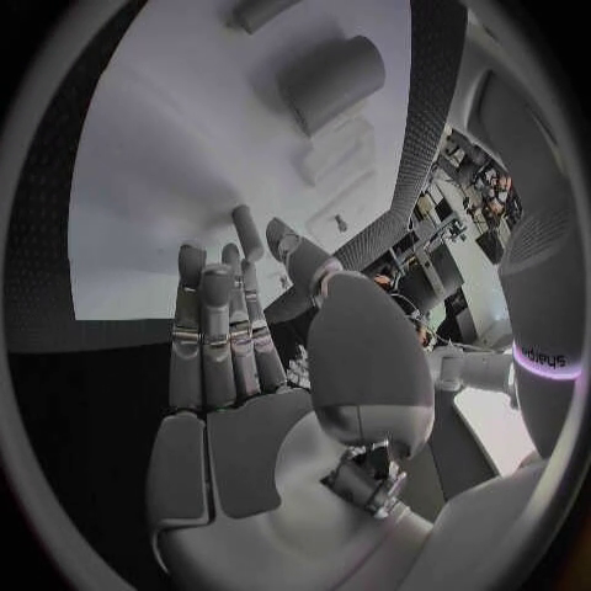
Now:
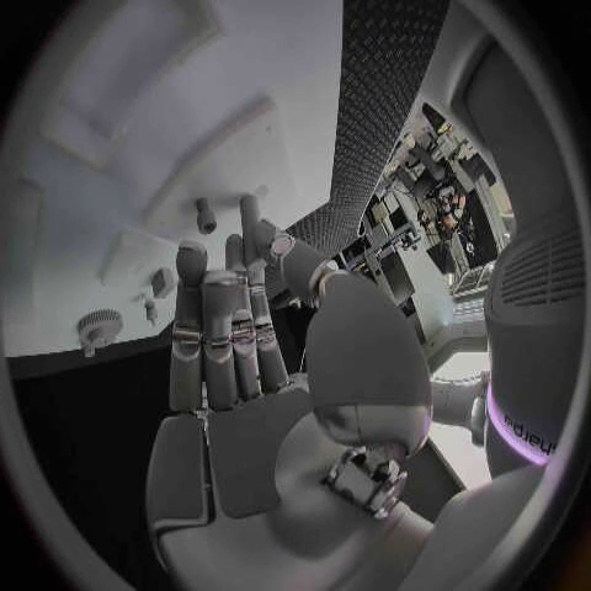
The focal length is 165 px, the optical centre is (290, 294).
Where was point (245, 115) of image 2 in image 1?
[363, 176]
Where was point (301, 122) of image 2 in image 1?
[382, 173]
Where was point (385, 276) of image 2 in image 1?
[435, 268]
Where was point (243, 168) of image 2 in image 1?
[356, 198]
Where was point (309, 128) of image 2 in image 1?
[385, 175]
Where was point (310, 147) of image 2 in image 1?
[384, 183]
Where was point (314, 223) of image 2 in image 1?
[379, 224]
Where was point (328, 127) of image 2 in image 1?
[393, 172]
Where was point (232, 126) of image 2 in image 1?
[358, 181]
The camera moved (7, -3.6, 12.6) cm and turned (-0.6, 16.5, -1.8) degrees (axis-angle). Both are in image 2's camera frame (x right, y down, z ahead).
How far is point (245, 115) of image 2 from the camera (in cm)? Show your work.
In image 1: (363, 176)
Lens distortion: too large to triangulate
Estimated depth ~ 7.5 cm
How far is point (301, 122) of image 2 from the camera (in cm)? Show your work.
In image 1: (382, 173)
Lens distortion: too large to triangulate
Estimated depth ~ 9.8 cm
